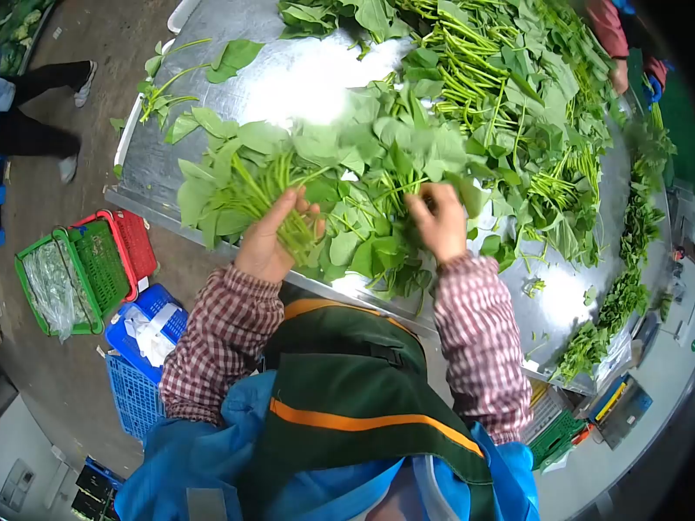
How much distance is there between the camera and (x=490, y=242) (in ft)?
1.532

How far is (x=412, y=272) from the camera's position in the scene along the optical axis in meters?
0.456

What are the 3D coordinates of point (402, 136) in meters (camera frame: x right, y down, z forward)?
(0.078, -0.167, 0.332)

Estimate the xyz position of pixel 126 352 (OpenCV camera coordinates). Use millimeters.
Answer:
(-1268, 543, 1089)

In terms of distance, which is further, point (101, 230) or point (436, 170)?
point (101, 230)

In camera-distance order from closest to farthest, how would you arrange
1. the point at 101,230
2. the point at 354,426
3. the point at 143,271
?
the point at 354,426, the point at 101,230, the point at 143,271

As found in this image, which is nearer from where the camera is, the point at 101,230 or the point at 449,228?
the point at 449,228

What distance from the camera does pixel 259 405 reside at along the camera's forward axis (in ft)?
0.625

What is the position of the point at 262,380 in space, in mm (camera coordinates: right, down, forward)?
(-76, 111, 220)

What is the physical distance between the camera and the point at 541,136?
1.030 ft

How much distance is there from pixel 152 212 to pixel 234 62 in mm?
278

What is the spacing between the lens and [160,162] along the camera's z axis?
1.117 ft

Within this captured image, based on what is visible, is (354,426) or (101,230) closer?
(354,426)

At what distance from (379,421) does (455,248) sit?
0.223 metres

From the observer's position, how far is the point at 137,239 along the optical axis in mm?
968

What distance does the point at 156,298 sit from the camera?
1.074 meters

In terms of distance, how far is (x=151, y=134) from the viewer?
0.324 meters

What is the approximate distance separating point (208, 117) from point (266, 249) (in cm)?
23.9

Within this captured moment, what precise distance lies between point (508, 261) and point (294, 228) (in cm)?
39.3

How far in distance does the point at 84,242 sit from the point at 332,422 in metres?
1.049

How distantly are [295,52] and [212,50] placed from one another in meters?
0.140

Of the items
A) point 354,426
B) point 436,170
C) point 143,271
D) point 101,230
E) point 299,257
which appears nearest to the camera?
point 354,426

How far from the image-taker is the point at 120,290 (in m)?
0.847
